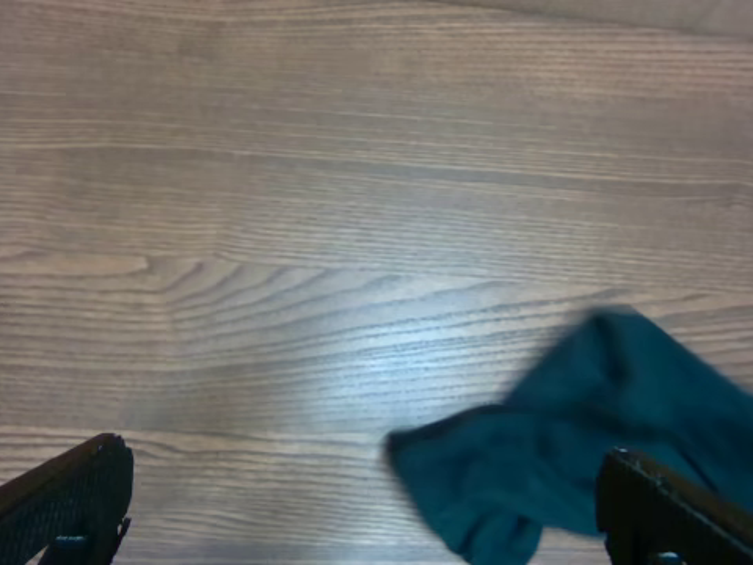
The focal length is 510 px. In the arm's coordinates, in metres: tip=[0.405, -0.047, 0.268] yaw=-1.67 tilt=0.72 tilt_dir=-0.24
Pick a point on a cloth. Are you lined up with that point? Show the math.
Cloth: at (498, 468)
Where the gripper would land if lowered straight down: (318, 428)
Gap right in the picture ~ 0.125 m
Gap up in the picture ~ -0.027 m
Picture right, in the arm's axes = (cos(yaw), sin(yaw)) = (cos(-1.67), sin(-1.67)) = (-0.099, -0.995)
Picture up, in the arm's axes = (-sin(yaw), cos(yaw)) = (0.995, -0.099)
Move = gap right * picture right + gap up * picture up = 0.125 * (-0.099, -0.995) + (-0.027) * (0.995, -0.099) = (-0.039, -0.122) m
Goal = tip + move = (0.405, -0.047) + (-0.039, -0.122) = (0.366, -0.169) m
Distance to move = sqrt((-0.039)**2 + (-0.122)**2) = 0.128 m
Lined up (within 0.02 m)? 0.128 >= 0.02, so no
